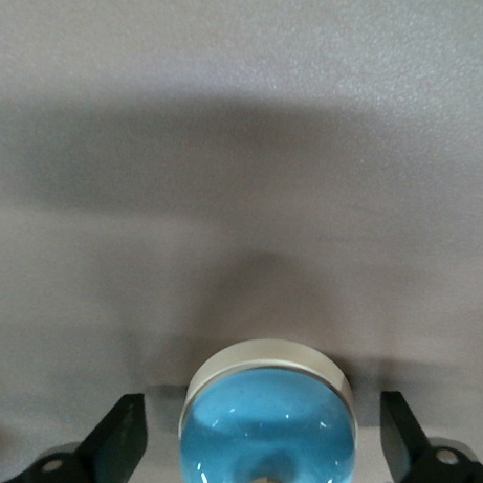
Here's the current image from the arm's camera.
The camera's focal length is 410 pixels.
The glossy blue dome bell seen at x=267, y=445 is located 5 centimeters from the end effector's fingertips.
